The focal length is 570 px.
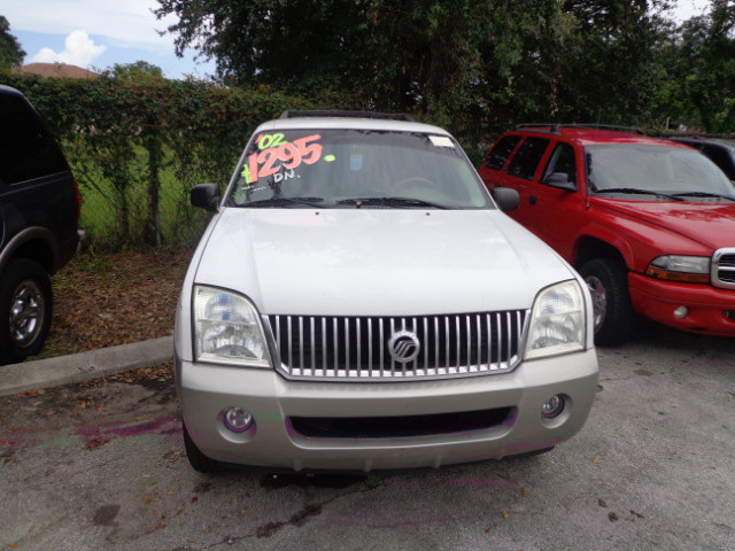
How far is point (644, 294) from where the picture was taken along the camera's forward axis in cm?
441

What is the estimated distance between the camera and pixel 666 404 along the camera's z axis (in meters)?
3.90

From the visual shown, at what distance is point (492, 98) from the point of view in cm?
1170

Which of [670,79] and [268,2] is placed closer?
[268,2]

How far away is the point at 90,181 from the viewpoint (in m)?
6.70

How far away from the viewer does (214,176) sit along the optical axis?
710cm

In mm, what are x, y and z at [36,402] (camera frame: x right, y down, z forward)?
(-2159, 827, 3701)

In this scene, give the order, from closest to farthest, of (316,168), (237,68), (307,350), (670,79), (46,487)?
(307,350) < (46,487) < (316,168) < (237,68) < (670,79)

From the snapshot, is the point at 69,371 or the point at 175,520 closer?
the point at 175,520

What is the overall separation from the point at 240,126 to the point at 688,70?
19.6 metres

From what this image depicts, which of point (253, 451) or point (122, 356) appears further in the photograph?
point (122, 356)

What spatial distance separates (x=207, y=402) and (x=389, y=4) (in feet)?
27.8

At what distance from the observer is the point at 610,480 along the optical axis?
2.98 m

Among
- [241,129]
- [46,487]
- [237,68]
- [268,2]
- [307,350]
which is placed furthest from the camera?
[237,68]

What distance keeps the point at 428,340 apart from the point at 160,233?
18.5ft

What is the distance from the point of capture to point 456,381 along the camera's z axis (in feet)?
7.68

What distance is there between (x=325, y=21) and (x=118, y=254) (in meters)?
6.34

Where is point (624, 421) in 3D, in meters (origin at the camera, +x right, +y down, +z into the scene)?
(1.64, 0.94, 3.63)

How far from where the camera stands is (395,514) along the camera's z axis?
2.66 m

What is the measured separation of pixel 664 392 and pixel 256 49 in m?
10.7

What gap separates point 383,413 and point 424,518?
726mm

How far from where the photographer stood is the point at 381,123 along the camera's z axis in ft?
14.1

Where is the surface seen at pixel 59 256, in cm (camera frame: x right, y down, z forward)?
(-249, -15, 458)
